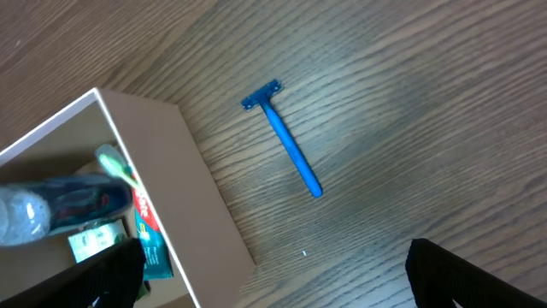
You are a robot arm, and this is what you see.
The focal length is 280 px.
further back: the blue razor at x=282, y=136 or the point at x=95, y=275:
the blue razor at x=282, y=136
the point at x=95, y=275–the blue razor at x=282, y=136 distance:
19.4 centimetres
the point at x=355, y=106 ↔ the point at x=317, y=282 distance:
17.0 centimetres
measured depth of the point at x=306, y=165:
25.3 centimetres
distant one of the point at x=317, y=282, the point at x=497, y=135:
the point at x=317, y=282
